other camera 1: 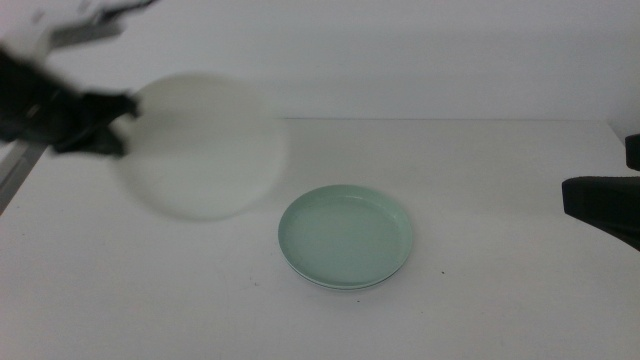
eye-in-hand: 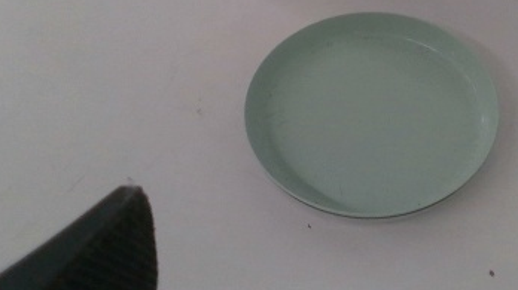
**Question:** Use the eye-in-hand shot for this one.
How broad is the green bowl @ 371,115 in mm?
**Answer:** Approximately 188 millimetres.

